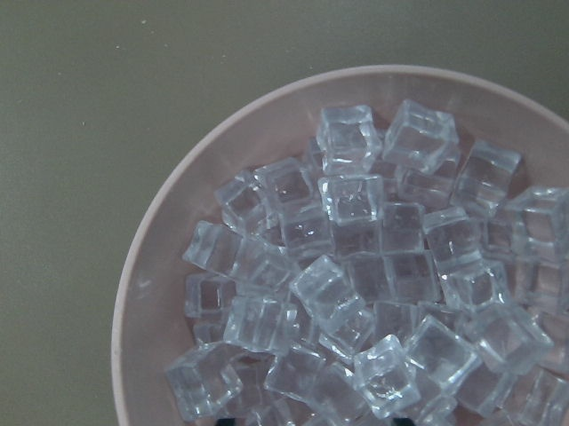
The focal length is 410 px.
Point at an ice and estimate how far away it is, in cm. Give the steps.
Location: (421, 135)
Endpoints: (389, 127), (450, 148)
Size in pixels = √((450 − 389)² + (148 − 127)²) = 65 px
Physical size ≈ 2.7 cm
Depth = focal length × physical size ÷ size in pixels = 410 × 2.7 ÷ 65 = 17.0 cm
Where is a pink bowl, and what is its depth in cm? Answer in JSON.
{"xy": [271, 129], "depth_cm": 17.4}
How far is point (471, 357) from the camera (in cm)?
17.2
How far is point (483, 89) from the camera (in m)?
0.156
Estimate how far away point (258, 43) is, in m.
0.276
